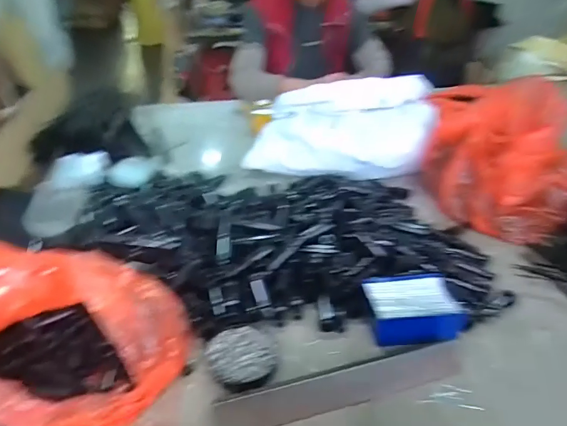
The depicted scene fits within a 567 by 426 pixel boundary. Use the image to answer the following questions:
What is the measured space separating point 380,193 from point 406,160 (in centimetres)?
9.3

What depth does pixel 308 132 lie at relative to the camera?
2.934ft

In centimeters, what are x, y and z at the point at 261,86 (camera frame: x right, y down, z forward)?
(-6.9, -39.3, 134.1)

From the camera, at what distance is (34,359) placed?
46.3cm

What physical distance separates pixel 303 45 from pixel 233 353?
1273 millimetres

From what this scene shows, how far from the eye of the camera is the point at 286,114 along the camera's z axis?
93.4 cm

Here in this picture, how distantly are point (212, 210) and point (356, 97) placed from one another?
389 millimetres

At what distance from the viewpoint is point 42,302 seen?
0.454 meters

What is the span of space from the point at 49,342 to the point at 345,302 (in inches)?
13.91

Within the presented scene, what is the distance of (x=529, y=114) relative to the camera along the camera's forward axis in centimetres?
83.0

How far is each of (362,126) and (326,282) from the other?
0.409 m

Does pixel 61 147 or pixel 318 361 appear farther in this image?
pixel 61 147

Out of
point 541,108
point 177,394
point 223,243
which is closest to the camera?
point 177,394

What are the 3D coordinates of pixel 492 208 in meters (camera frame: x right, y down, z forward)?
(0.365, -0.007, 0.751)

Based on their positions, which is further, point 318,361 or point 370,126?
point 370,126

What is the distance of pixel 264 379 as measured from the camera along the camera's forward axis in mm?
484

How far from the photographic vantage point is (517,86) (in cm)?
85.8

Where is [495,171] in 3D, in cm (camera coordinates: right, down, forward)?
(37.4, -7.3, 75.7)

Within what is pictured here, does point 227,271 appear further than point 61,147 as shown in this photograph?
No

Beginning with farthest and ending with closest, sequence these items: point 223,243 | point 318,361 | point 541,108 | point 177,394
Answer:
point 541,108
point 223,243
point 318,361
point 177,394

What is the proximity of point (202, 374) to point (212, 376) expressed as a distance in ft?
0.038

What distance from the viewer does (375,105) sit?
0.855 m

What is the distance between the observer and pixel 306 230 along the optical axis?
633mm
